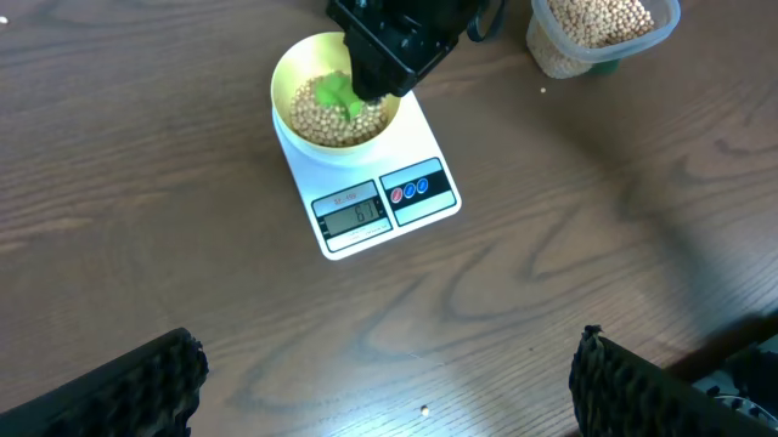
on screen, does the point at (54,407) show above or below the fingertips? below
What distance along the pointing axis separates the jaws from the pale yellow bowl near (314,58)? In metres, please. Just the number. 0.340
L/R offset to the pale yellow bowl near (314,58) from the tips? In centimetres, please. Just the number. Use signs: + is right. -7.6
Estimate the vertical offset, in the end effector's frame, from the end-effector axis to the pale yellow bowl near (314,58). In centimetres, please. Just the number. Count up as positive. 4.4
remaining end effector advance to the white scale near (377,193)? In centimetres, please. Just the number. 29.8
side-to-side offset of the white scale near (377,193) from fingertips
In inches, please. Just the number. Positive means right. -0.6
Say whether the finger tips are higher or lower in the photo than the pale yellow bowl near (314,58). lower
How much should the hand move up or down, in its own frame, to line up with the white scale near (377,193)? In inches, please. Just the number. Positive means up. -3.2
